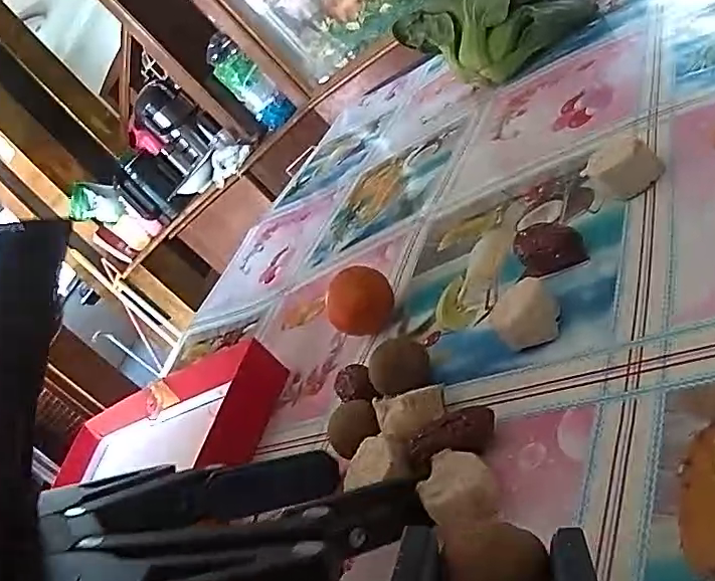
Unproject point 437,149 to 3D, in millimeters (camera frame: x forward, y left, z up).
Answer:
(441, -55, 103)

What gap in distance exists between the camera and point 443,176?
389mm

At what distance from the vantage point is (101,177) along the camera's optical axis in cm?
216.7

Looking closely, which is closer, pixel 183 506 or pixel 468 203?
pixel 183 506

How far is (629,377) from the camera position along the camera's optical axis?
16.4 centimetres

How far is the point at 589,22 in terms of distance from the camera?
1.405 ft

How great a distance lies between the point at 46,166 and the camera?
203.3 cm

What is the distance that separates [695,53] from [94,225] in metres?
2.163

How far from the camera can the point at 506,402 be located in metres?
0.197

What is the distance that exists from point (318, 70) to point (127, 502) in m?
1.524

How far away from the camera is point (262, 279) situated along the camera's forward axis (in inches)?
20.41

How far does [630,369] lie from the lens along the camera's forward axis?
16.6cm

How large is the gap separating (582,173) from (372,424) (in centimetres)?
14.7

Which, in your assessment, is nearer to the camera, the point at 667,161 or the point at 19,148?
the point at 667,161

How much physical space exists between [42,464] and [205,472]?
156.71 inches

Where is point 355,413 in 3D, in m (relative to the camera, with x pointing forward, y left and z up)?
(0.227, 0.001, -0.045)

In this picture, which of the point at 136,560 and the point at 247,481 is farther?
the point at 247,481

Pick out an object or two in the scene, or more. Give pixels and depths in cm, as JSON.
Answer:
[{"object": "brown round fruit", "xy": [497, 576], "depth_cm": 9.9}]
